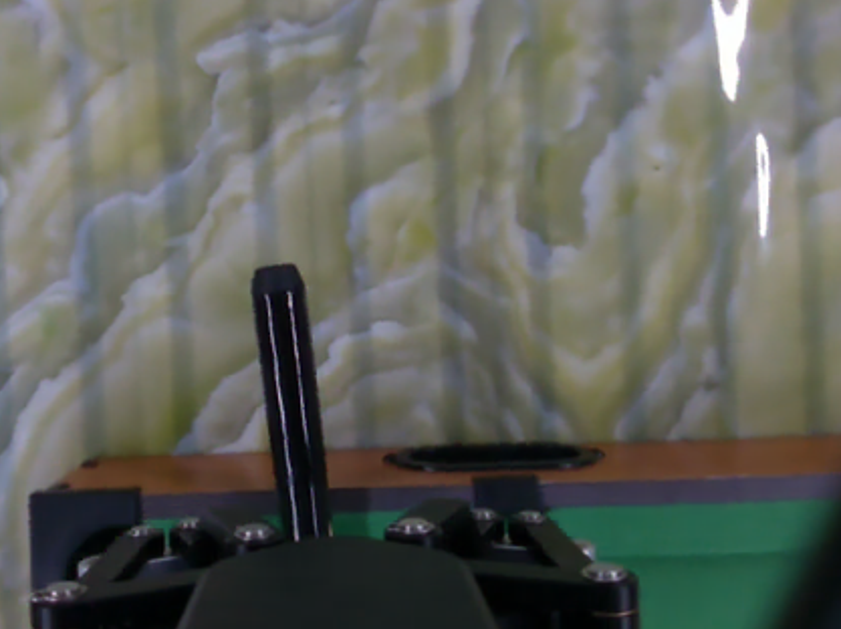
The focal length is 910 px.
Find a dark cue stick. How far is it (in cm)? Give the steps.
Pixel: (295, 420)
Endpoints: (267, 405), (317, 399)
Apparent size = sqrt((317 - 267)**2 + (405 - 399)**2) = 50 px
Real size ~ 1.8 cm
Distance from the camera = focal length * real size / apparent size = 910 * 1.8 / 50 = 32.8 cm
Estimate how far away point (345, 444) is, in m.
0.41
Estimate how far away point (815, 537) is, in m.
0.34
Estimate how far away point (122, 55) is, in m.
0.40
